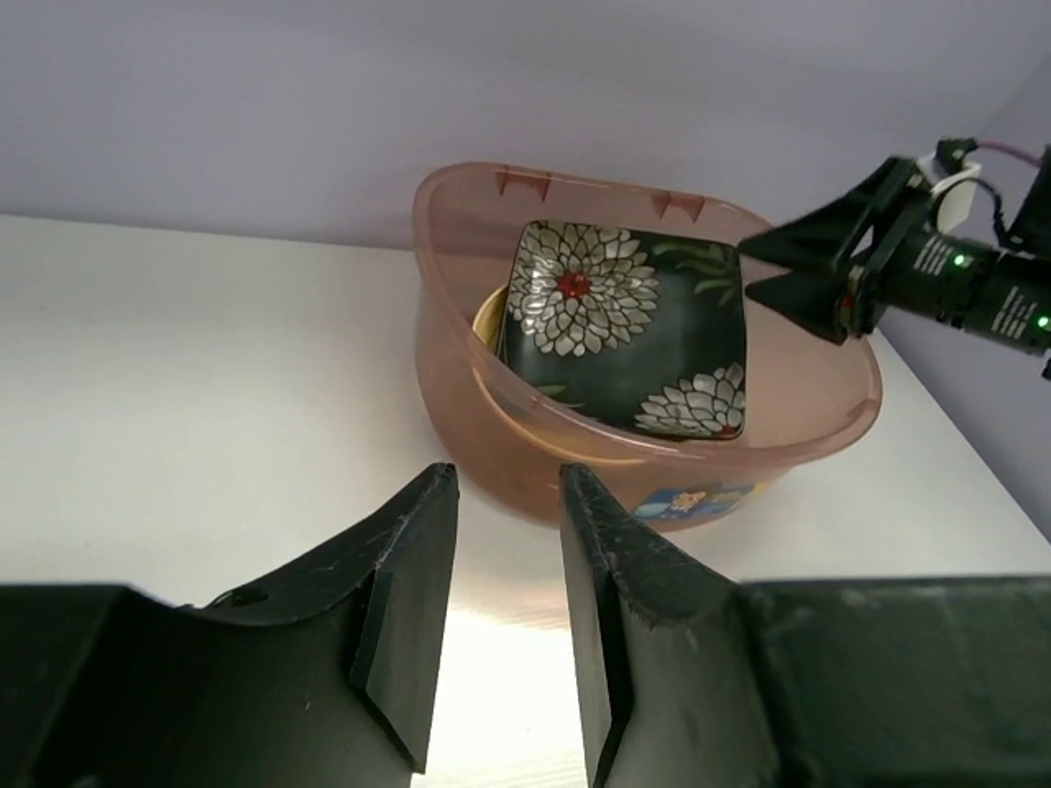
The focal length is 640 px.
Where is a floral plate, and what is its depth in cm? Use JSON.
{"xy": [621, 319], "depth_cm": 53.2}
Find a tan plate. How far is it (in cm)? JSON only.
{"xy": [490, 312], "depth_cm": 52.1}
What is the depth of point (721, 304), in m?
0.543
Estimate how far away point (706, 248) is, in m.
0.562
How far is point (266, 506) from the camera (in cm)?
46.8
